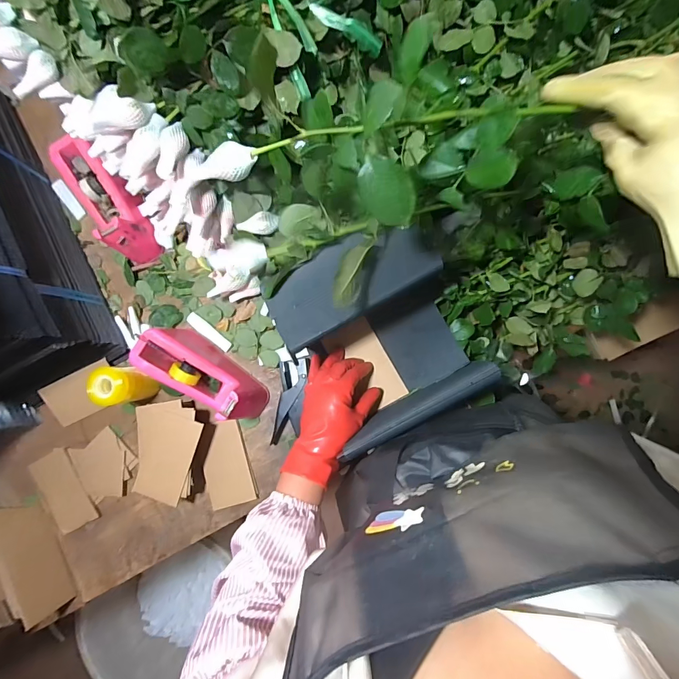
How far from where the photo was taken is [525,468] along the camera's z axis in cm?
25.9

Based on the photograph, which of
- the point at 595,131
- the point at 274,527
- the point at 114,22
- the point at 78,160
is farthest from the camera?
the point at 78,160

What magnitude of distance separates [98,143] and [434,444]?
1.944 feet

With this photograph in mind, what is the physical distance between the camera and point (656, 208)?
0.288 metres

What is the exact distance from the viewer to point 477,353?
0.557 meters

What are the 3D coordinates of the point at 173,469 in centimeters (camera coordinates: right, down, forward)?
(-26.9, 21.0, 58.8)

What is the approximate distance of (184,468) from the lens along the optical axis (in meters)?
0.589

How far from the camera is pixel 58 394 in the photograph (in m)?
0.656

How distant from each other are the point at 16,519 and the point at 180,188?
64.1 cm

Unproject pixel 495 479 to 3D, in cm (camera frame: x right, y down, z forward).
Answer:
(11.1, 10.0, 25.9)

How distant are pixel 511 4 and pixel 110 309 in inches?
31.67

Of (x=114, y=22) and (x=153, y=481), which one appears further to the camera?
(x=153, y=481)

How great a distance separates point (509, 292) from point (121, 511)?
76.0cm

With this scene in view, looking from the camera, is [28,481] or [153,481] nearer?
[153,481]

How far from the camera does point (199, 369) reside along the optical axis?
1.875 ft

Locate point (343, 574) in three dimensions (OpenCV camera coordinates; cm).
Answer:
(0.3, 16.0, 24.7)

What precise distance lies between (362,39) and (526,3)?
0.901 feet

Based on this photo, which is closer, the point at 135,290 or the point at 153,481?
the point at 153,481

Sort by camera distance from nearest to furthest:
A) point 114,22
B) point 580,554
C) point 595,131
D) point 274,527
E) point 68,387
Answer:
point 580,554 → point 595,131 → point 274,527 → point 114,22 → point 68,387

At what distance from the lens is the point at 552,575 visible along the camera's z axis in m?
0.188

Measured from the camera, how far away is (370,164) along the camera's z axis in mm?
291

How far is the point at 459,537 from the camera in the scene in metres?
0.231

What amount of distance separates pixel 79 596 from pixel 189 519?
24.6 centimetres
